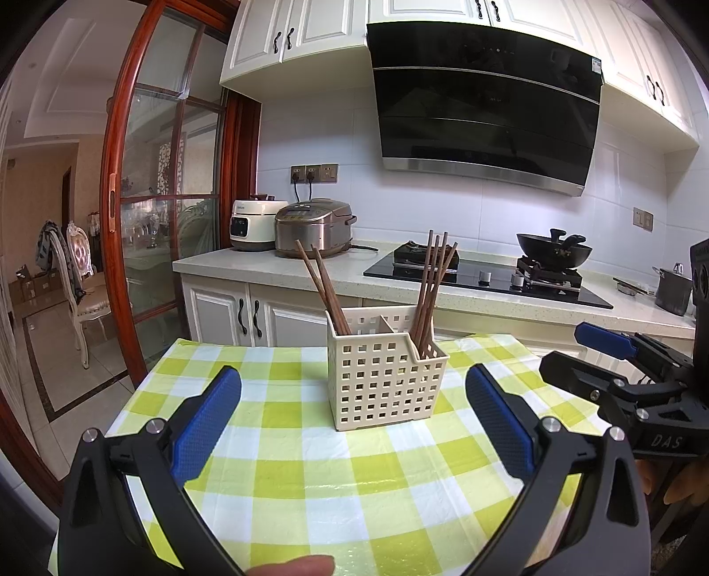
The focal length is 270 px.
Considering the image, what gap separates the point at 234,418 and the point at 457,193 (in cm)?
114.9

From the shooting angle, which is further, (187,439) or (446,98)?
(446,98)

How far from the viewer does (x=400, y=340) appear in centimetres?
29.8

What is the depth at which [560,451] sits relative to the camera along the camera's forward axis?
0.051 metres

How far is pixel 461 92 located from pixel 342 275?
0.788 meters

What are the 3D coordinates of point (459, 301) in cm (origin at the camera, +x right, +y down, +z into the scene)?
(25.3, 2.3, 62.2)

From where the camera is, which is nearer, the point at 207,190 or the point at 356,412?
the point at 356,412

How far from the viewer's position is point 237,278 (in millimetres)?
821

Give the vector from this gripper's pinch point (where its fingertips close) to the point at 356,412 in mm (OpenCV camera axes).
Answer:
(4, 117, 191)

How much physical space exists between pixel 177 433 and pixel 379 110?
1.113m

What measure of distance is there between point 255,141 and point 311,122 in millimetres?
346

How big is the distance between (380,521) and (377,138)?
1.313 metres

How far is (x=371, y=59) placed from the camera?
77.6 cm

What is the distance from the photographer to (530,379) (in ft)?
1.417

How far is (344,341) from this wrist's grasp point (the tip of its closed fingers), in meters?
0.155

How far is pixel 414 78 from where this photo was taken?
2.444 feet

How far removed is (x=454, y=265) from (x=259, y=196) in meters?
0.867

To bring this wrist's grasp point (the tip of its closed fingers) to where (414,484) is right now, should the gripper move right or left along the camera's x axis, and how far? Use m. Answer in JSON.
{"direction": "right", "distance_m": 0.068}

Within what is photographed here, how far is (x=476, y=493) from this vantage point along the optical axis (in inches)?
8.70

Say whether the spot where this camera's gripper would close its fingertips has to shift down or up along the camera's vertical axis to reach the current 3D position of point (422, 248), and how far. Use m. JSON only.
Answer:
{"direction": "up", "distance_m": 0.179}

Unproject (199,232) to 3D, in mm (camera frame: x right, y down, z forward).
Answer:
(-806, -308, 1246)

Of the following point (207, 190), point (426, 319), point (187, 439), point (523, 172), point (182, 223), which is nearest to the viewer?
point (187, 439)

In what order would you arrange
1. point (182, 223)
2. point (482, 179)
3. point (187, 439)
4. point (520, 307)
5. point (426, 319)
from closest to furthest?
point (187, 439) → point (426, 319) → point (520, 307) → point (482, 179) → point (182, 223)

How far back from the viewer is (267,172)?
52.29 inches

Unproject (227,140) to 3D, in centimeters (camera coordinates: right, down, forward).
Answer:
(-67.8, -80.9, 119.0)

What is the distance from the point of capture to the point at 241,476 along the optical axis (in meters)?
0.239

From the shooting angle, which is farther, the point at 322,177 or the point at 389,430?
the point at 322,177
